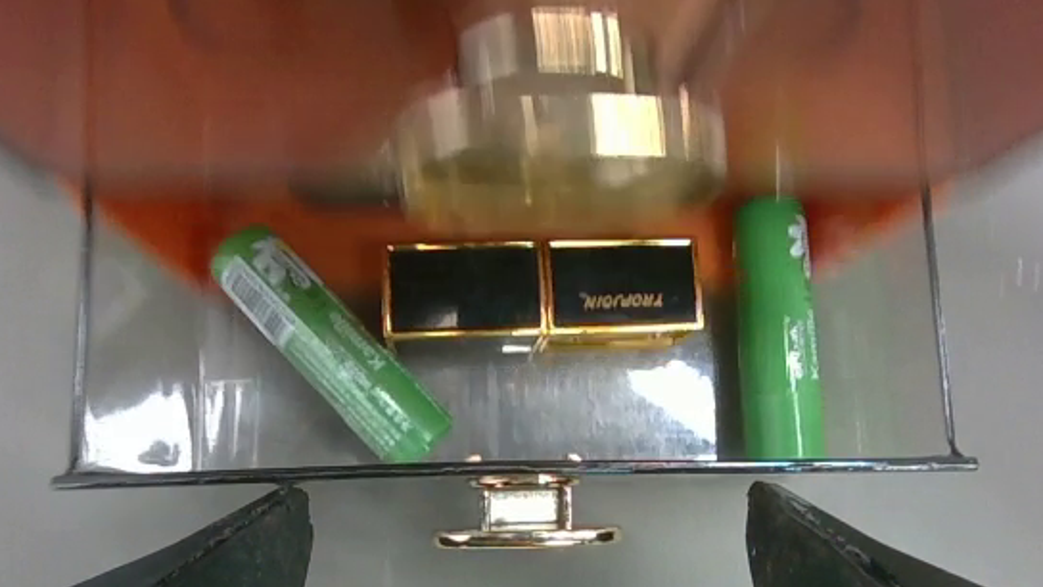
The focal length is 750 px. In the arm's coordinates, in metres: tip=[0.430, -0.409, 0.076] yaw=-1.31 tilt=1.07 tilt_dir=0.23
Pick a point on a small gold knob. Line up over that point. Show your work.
Small gold knob: pixel (526, 518)
Spot straight below the gripper: (519, 511)
Offset right in the image ≈ 0.002 m
Offset up in the image ≈ -0.001 m
Image right, in the arm's axes = (cos(yaw), sin(yaw)) = (cos(-1.31), sin(-1.31)) = (0.258, -0.966)
Image up, in the arm's axes = (-sin(yaw), cos(yaw)) = (0.966, 0.258)
Move = offset right × image right + offset up × image up = 0.002 × (0.258, -0.966) + (-0.001) × (0.966, 0.258) = (0.000, -0.002) m
Target = tip + move = (0.430, -0.409) + (0.000, -0.002) = (0.430, -0.411) m
Length of the move = √(0.000² + (-0.002)²) = 0.002 m
Already lined up (within 0.02 m)? 0.002 < 0.02, so yes
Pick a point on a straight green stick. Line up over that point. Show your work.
Straight green stick: pixel (779, 330)
Spot straight below the gripper: (519, 511)
Offset right in the image ≈ 0.064 m
Offset up in the image ≈ 0.044 m
Image right, in the arm's axes = (cos(yaw), sin(yaw)) = (cos(-1.31), sin(-1.31)) = (0.258, -0.966)
Image up, in the arm's axes = (-sin(yaw), cos(yaw)) = (0.966, 0.258)
Move = offset right × image right + offset up × image up = 0.064 × (0.258, -0.966) + 0.044 × (0.966, 0.258) = (0.059, -0.050) m
Target = tip + move = (0.430, -0.409) + (0.059, -0.050) = (0.489, -0.459) m
Length of the move = √(0.059² + (-0.050)²) = 0.077 m
Already lined up (within 0.02 m)? 0.077 ≥ 0.02, so no
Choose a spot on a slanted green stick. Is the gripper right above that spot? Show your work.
Slanted green stick: pixel (328, 338)
Spot straight below the gripper: (519, 511)
Offset right in the image ≈ -0.045 m
Offset up in the image ≈ 0.041 m
Image right, in the arm's axes = (cos(yaw), sin(yaw)) = (cos(-1.31), sin(-1.31)) = (0.258, -0.966)
Image up, in the arm's axes = (-sin(yaw), cos(yaw)) = (0.966, 0.258)
Move = offset right × image right + offset up × image up = -0.045 × (0.258, -0.966) + 0.041 × (0.966, 0.258) = (0.028, 0.054) m
Target = tip + move = (0.430, -0.409) + (0.028, 0.054) = (0.458, -0.355) m
Length of the move = √(0.028² + 0.054²) = 0.061 m
Lined up (within 0.02 m)? 0.061 ≥ 0.02, so no
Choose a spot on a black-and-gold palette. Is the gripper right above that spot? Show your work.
Black-and-gold palette: pixel (543, 292)
Spot straight below the gripper: (519, 511)
Offset right in the image ≈ 0.006 m
Offset up in the image ≈ 0.052 m
Image right, in the arm's axes = (cos(yaw), sin(yaw)) = (cos(-1.31), sin(-1.31)) = (0.258, -0.966)
Image up, in the arm's axes = (-sin(yaw), cos(yaw)) = (0.966, 0.258)
Move = offset right × image right + offset up × image up = 0.006 × (0.258, -0.966) + 0.052 × (0.966, 0.258) = (0.052, 0.008) m
Target = tip + move = (0.430, -0.409) + (0.052, 0.008) = (0.482, -0.401) m
Length of the move = √(0.052² + 0.008²) = 0.053 m
Lined up (within 0.02 m)? 0.053 ≥ 0.02, so no
